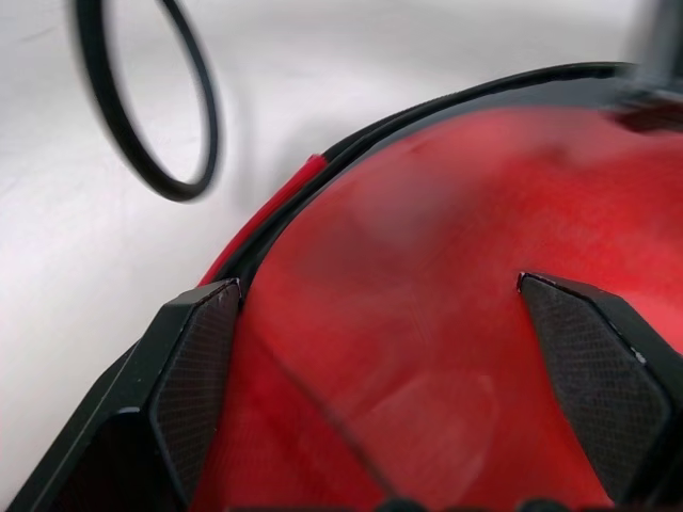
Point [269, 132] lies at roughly 164 millimeters from the camera.
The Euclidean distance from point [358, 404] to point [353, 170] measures 63 millimeters.
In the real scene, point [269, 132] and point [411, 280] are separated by 92 millimeters, point to point.
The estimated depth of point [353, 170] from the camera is 119 millimeters.
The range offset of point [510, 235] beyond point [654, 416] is 51 millimeters.
